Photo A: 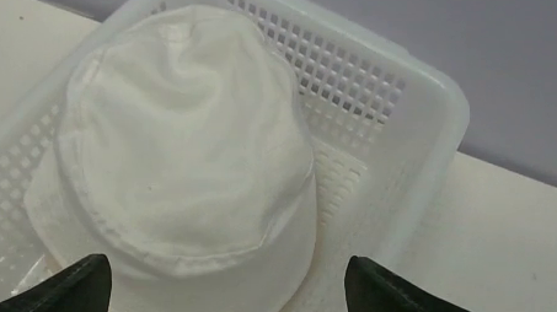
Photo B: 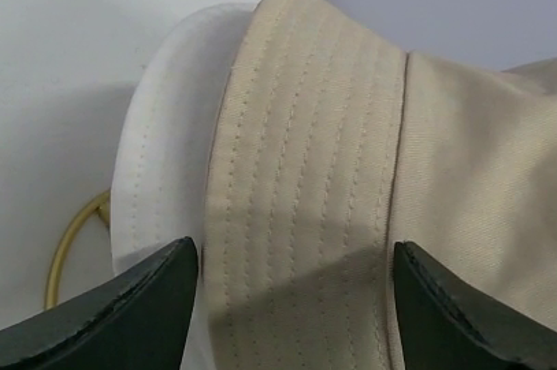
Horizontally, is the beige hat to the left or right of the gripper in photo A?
left
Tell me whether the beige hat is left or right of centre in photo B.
right
